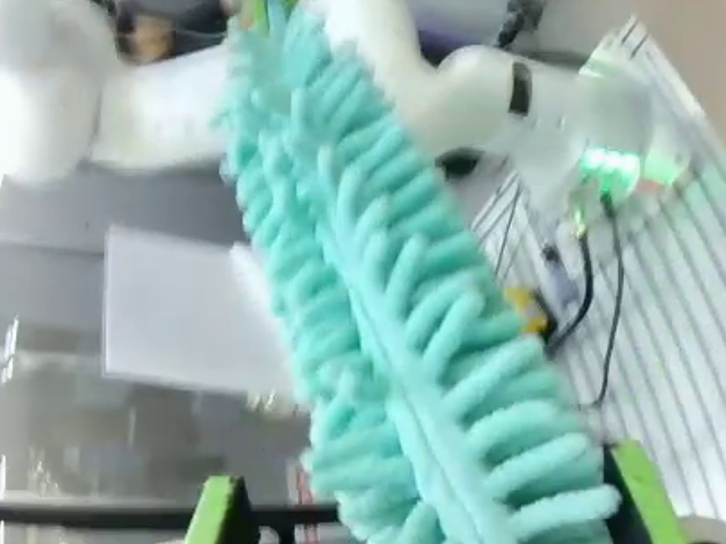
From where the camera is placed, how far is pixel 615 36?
30.31 inches

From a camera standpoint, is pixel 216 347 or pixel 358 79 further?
pixel 216 347

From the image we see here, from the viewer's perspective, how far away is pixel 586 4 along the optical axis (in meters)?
1.95

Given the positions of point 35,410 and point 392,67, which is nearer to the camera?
point 392,67

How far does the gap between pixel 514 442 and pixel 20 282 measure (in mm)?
3093

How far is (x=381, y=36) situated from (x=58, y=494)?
2.35 m

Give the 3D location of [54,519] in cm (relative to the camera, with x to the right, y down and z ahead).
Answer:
(-21.2, 16.7, 38.4)

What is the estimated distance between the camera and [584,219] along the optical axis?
74.5cm

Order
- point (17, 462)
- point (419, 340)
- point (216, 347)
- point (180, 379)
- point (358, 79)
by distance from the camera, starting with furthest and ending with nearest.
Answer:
point (17, 462)
point (216, 347)
point (180, 379)
point (358, 79)
point (419, 340)

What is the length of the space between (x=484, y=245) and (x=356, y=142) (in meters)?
0.83

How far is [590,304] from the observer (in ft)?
2.50

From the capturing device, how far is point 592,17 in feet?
6.28

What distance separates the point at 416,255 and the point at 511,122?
51.5 centimetres

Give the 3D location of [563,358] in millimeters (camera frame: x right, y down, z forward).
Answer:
(265, 115, 824)

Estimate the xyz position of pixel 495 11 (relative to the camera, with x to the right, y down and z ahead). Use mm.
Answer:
(451, -912, 2098)

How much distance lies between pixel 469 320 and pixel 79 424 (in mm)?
2704

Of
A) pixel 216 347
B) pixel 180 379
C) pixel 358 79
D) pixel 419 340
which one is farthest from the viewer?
pixel 216 347

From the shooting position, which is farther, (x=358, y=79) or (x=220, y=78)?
(x=220, y=78)

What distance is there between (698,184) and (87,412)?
254.5cm

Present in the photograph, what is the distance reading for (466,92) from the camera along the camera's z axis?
0.61 m

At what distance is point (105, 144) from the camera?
23.73 inches

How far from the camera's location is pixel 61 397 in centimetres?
252.8

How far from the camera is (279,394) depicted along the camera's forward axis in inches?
28.13
